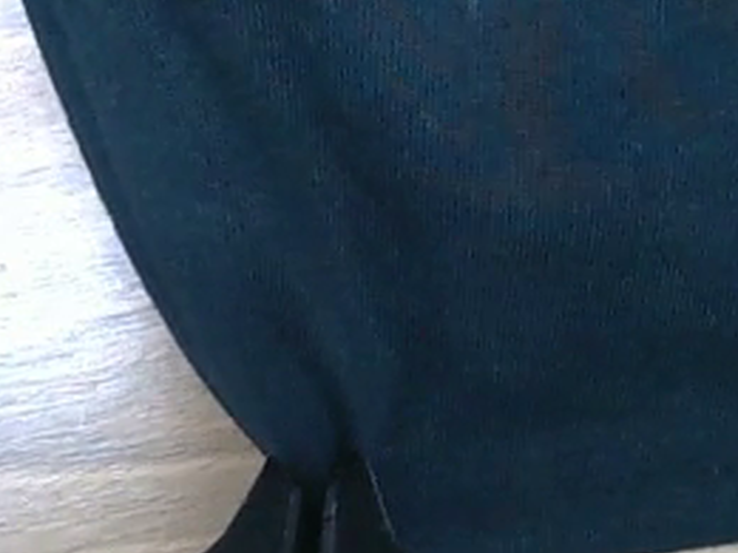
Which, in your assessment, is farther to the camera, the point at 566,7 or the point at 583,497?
the point at 583,497

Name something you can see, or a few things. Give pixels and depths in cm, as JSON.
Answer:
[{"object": "black t-shirt", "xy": [640, 69], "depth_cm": 13.2}]

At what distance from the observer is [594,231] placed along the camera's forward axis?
0.14 m

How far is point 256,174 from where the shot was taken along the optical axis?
5.33 inches

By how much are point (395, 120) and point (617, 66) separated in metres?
0.03

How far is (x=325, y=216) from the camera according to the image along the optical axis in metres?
0.14

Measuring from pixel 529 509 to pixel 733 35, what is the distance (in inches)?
2.64

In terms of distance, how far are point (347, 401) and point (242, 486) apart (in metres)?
0.02

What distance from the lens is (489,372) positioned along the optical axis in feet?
0.48

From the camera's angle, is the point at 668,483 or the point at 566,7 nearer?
the point at 566,7

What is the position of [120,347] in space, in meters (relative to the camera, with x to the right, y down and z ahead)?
(-0.033, 0.009, 0.145)

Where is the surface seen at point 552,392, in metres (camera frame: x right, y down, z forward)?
(0.024, 0.016, 0.146)

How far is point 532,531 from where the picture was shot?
0.505ft

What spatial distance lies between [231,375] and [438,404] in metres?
0.03

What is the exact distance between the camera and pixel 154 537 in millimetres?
156

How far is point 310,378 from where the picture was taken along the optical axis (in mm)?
144

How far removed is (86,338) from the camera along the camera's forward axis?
0.14m
